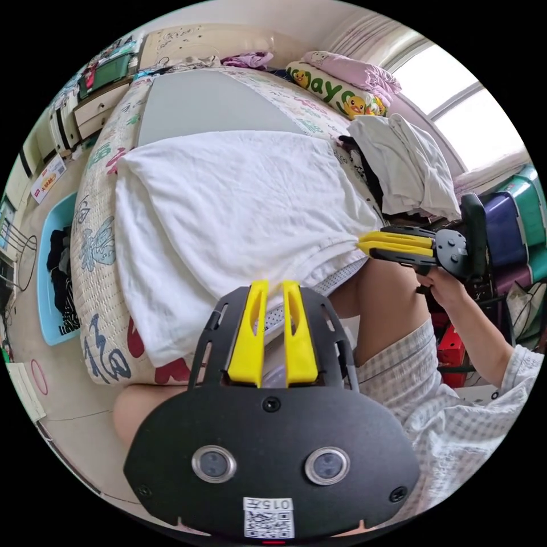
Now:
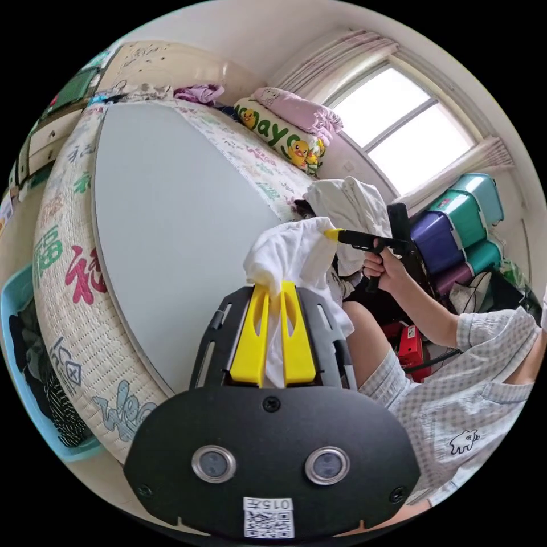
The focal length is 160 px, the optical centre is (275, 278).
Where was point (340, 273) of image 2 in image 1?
[384, 209]
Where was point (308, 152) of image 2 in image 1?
[365, 108]
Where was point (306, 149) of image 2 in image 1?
[362, 105]
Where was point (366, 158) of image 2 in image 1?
[432, 125]
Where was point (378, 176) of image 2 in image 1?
[444, 144]
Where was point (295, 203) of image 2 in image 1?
[339, 139]
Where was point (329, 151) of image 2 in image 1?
[391, 113]
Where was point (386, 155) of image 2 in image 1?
[452, 126]
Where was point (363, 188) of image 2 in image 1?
[414, 129]
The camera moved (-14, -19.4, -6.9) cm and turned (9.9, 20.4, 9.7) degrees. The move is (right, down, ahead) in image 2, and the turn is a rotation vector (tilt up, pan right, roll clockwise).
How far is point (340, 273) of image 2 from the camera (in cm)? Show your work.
Match in image 1: (384, 209)
Lens distortion: too large to triangulate
Estimated depth ≈ 74.5 cm
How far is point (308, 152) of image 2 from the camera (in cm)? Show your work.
Match in image 1: (365, 108)
Lens distortion: too large to triangulate
Estimated depth ≈ 135.0 cm
